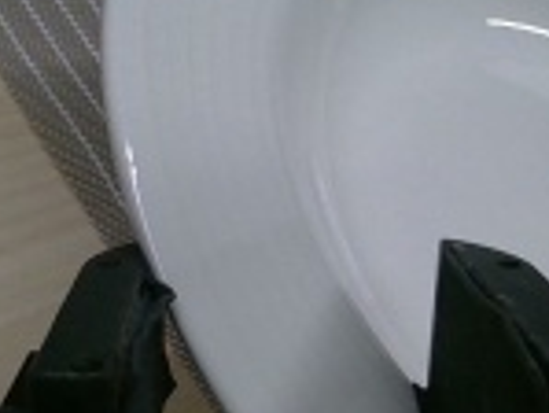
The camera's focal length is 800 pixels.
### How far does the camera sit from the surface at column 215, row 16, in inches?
4.9 in.

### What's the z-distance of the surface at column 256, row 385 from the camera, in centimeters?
9.1 cm.

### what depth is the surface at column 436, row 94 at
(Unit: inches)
7.0 in.

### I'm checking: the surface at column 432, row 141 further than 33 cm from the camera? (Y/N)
N.

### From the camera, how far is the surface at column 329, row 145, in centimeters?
14.9 cm.

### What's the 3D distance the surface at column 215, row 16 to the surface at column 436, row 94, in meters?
0.067 m.

